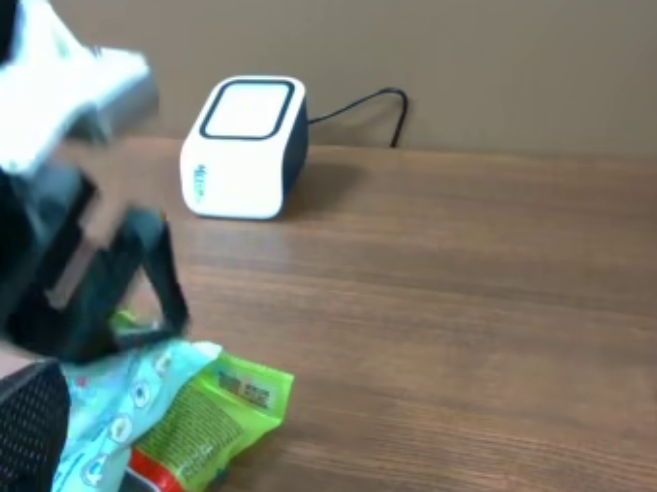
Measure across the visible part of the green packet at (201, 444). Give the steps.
True span: about 3.7 cm
Opposite edges: (170, 409), (224, 470)
Span in pixels = sqrt((224 - 170)^2 + (470 - 409)^2) = 81 px
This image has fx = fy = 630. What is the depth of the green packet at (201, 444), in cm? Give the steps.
Depth = focal length * true span / span in pixels = 630 * 3.7 / 81 = 28.8 cm
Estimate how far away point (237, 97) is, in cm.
55.9
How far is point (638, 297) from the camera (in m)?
0.41
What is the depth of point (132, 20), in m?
0.66
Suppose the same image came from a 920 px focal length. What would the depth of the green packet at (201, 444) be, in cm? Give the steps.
Depth = focal length * true span / span in pixels = 920 * 3.7 / 81 = 42.0 cm
